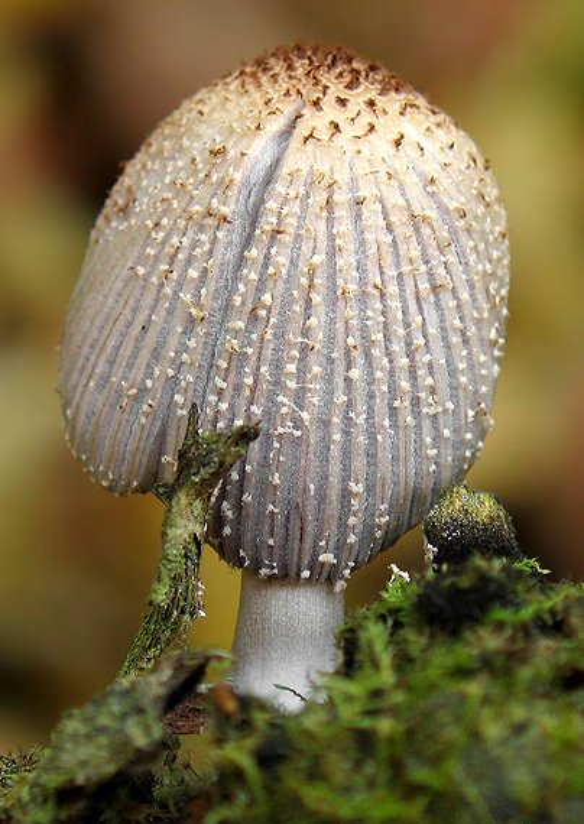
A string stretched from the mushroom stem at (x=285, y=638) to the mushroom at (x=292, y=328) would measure 18 millimeters.
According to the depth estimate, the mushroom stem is 74 millimeters from the camera.
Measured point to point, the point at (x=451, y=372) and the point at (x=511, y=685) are 24 millimeters apart.
